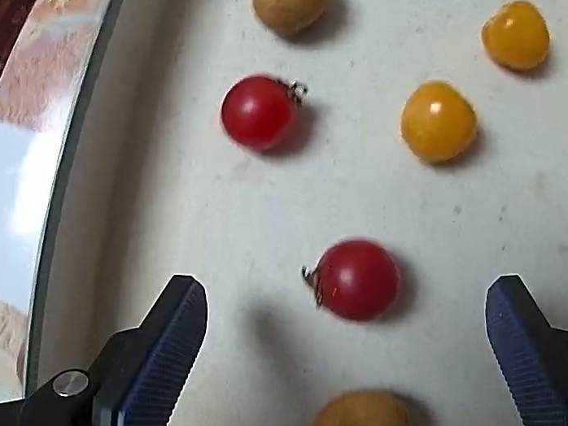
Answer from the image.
How far from the camera would you say the dark red tomato seen at (356, 277) is? Round it.
Answer: 5 inches
I want to know how far the dark red tomato seen at (356, 277) is from the yellow fruit seen at (514, 38). Round it.
Answer: 3 inches
In this image, is the dark red tomato seen at (356, 277) narrower than 0.4 inches? Return a boolean.
Answer: false
